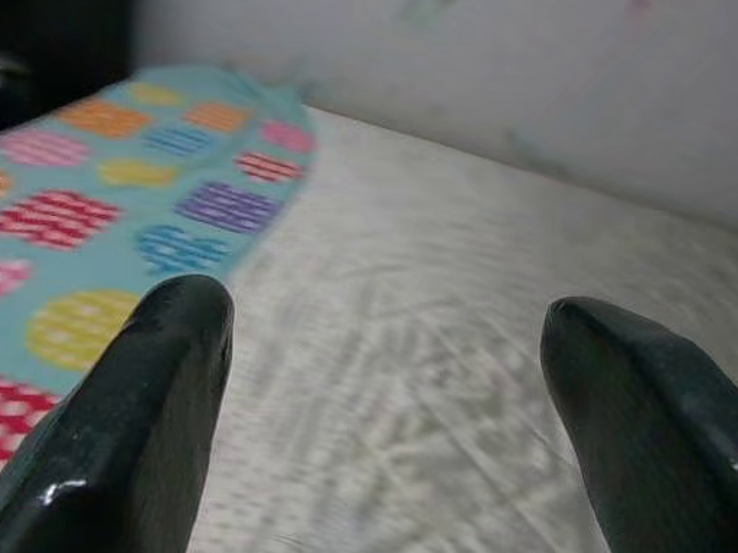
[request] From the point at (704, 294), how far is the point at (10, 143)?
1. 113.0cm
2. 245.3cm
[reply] 1
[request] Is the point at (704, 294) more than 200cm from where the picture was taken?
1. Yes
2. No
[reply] 2
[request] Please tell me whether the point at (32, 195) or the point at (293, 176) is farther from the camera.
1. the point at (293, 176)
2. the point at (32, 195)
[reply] 1
